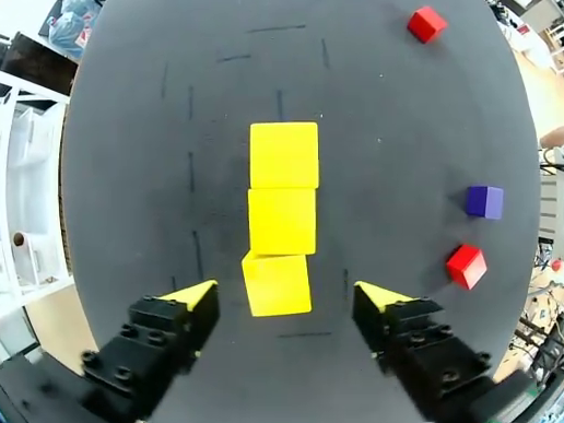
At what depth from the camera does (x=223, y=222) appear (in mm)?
195

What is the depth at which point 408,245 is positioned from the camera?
18.8cm

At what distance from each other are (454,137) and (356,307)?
0.655 feet

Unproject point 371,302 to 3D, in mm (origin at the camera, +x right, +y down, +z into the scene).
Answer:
(35, 37, 82)

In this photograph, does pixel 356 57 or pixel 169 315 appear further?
pixel 356 57

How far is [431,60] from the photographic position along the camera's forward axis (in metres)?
0.170

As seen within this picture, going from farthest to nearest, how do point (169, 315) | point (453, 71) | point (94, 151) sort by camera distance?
1. point (94, 151)
2. point (453, 71)
3. point (169, 315)

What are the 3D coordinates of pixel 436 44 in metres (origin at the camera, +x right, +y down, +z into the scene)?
(0.179, -0.190, 0.166)

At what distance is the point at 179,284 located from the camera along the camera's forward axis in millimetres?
202

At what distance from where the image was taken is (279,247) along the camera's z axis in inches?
4.09

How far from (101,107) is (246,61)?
0.187 metres

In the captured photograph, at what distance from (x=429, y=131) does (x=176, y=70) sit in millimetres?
259

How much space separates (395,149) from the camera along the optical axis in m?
0.182

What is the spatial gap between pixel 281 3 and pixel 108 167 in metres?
0.261

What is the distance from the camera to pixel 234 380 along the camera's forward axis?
21.0cm

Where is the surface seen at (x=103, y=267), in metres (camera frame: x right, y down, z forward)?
(-0.212, 0.069, 0.207)

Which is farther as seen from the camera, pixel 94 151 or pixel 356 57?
pixel 94 151

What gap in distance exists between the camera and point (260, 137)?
0.100 meters

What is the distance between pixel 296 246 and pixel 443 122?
19.9 cm

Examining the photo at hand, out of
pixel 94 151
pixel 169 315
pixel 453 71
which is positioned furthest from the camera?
pixel 94 151

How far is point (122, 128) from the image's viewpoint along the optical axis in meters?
0.193

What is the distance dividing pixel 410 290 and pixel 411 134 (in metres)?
0.149

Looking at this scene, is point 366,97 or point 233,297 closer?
point 366,97
